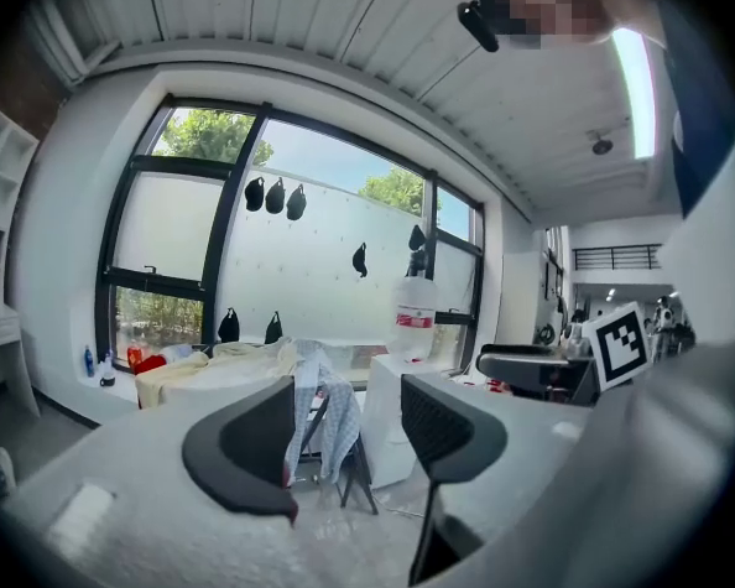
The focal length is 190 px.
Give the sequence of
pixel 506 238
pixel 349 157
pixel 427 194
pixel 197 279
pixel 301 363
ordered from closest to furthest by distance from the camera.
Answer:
1. pixel 301 363
2. pixel 197 279
3. pixel 349 157
4. pixel 427 194
5. pixel 506 238

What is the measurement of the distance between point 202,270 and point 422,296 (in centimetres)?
135.5

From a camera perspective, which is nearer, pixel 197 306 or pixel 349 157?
pixel 197 306

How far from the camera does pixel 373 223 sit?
4.984ft

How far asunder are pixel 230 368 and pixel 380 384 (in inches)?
28.70

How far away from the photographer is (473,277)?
2.143 metres

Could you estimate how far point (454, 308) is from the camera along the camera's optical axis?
6.605 ft

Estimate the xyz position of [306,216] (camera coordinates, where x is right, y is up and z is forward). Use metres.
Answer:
(-0.447, 0.576, 1.270)

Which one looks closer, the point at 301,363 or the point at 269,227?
the point at 301,363

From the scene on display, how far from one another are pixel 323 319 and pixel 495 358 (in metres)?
1.297

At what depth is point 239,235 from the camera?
1074 mm

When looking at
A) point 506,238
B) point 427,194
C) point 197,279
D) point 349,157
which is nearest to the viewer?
point 197,279

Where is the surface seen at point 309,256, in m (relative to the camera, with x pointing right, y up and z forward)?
(-0.418, 0.271, 1.307)

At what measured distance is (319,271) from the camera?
1.347 metres

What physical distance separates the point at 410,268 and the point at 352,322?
2.236 ft

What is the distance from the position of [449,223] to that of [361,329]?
1.538 m

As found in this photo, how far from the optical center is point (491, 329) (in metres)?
1.996

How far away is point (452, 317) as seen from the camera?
1.981 metres

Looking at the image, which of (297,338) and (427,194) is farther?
(427,194)

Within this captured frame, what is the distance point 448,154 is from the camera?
4.810 ft

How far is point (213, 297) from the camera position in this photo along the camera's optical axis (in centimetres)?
95.9

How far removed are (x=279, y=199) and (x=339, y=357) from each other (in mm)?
1289

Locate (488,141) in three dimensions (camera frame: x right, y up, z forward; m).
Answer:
(1.270, 1.538, 1.426)
